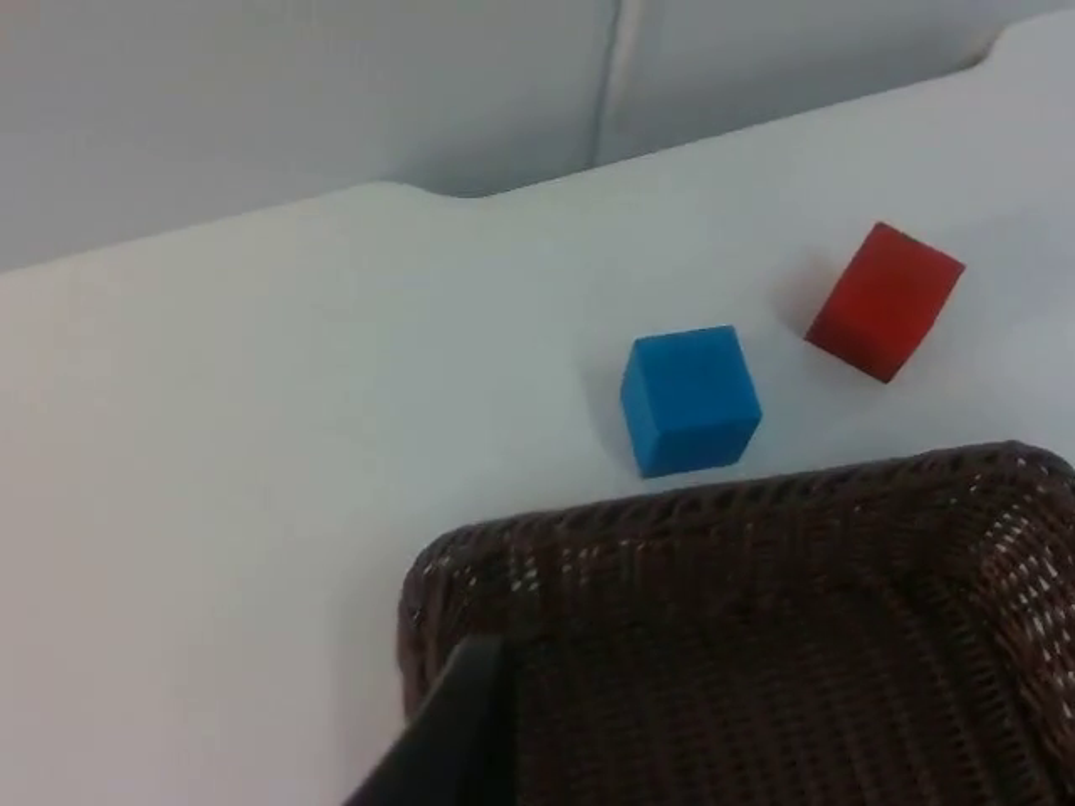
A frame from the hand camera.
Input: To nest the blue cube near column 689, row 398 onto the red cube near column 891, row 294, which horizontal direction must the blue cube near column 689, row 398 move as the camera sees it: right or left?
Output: Right
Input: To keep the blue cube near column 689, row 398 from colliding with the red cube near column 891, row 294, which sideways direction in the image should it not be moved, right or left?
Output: Right
